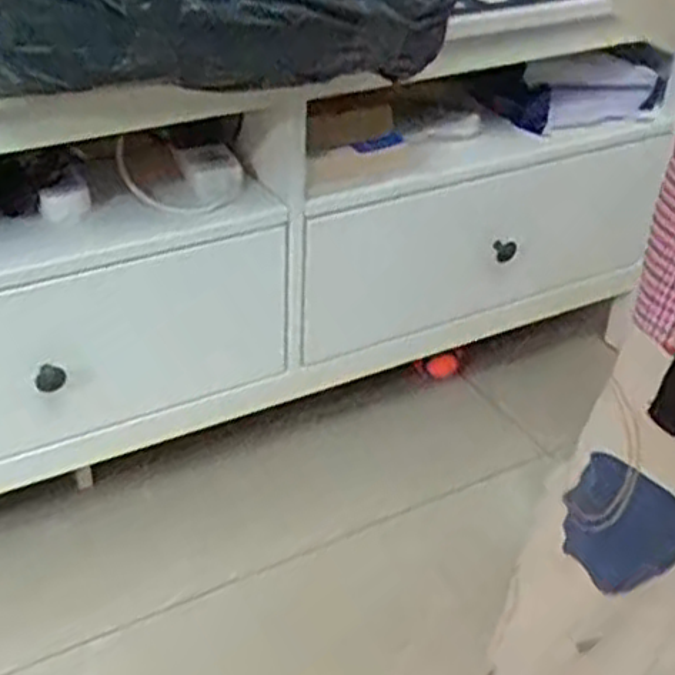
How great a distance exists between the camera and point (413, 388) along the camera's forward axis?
1.330m

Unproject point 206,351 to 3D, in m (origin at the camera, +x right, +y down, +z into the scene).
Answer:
(-0.148, 0.016, 1.057)

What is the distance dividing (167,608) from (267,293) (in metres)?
0.368

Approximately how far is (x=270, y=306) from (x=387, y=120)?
0.244 meters

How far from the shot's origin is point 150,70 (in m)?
0.762

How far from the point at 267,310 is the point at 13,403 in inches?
11.49

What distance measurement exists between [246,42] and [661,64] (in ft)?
2.310

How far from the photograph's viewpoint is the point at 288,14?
753mm

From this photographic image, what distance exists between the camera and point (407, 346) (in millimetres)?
1208

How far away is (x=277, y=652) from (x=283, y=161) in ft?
1.717

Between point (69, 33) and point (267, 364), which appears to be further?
point (267, 364)

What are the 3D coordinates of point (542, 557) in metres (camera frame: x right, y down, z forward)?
(0.138, 0.148, 0.641)

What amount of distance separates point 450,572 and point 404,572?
0.175 feet

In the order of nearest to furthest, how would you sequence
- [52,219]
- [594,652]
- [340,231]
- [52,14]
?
[594,652] < [52,14] < [52,219] < [340,231]

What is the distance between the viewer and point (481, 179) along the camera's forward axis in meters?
1.151

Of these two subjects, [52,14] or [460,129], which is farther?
[460,129]

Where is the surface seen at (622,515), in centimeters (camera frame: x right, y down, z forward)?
(15.6, 9.7, 52.1)

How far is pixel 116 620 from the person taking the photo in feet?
3.370

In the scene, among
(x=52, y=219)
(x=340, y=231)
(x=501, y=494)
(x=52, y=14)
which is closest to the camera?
(x=52, y=14)

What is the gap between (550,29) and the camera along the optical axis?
1.067 m

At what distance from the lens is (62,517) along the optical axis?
113.3 centimetres

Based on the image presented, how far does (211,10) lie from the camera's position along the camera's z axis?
741 mm

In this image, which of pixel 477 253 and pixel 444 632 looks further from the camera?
pixel 477 253
